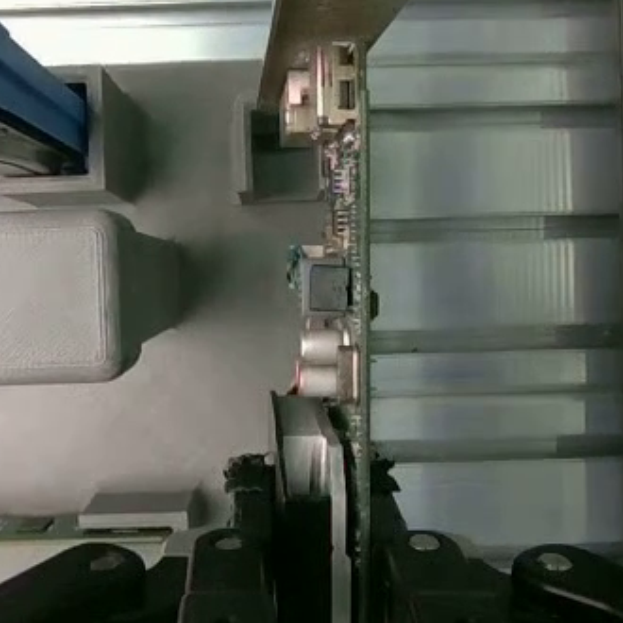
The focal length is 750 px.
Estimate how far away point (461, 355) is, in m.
0.265
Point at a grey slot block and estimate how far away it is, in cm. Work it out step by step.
Pixel: (110, 508)
Opposite edges: (84, 510), (195, 510)
Apparent span = 195 − 84 = 111 px
Physical span ≈ 3.7 cm
Distance = focal length × physical span ÷ apparent span = 750 × 3.7 ÷ 111 = 25.0 cm
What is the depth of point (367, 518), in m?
0.124
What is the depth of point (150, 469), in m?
0.262
